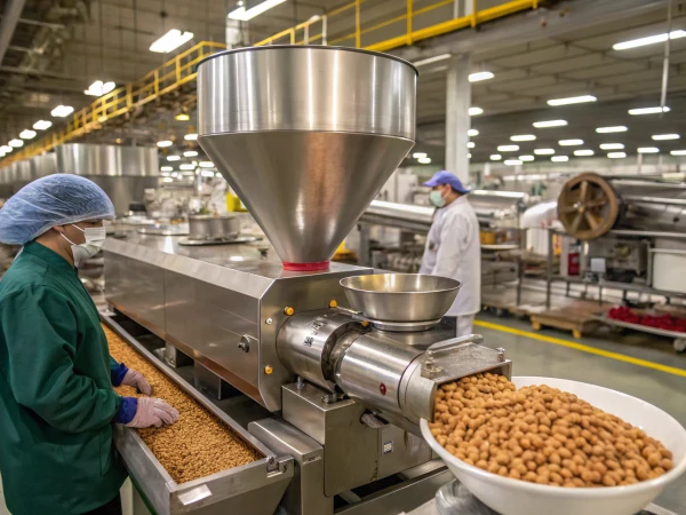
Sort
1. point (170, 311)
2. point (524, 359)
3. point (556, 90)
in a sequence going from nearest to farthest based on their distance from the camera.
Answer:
1. point (170, 311)
2. point (524, 359)
3. point (556, 90)

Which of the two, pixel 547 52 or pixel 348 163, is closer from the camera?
pixel 348 163

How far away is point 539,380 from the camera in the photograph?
4.12ft

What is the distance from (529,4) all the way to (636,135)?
1307 cm

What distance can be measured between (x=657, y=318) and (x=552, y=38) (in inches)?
231

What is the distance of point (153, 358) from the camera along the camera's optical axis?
2372 millimetres

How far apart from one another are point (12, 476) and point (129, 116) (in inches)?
412

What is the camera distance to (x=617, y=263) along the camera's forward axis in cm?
542

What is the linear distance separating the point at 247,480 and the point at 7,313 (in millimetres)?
760

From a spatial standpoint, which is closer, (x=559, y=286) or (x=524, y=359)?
(x=524, y=359)

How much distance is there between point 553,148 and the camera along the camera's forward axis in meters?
19.9

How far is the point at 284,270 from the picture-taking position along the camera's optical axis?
1789 millimetres

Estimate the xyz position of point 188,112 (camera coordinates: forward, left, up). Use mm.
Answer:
(9931, 2843, 2661)

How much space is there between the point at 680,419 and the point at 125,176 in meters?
5.47

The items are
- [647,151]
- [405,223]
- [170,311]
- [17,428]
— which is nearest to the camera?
[17,428]

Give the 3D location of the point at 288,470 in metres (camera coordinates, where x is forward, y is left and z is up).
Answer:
(1.42, 0.14, -0.56)

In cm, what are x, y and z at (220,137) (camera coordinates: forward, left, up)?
(158, 36, 35)

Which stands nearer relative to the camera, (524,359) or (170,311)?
(170,311)

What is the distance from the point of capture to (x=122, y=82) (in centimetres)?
1280

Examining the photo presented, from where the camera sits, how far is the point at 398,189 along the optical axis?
8.98 meters

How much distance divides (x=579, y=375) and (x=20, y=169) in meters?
11.6

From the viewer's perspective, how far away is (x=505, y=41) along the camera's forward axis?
17.6ft

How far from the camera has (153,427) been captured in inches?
67.3
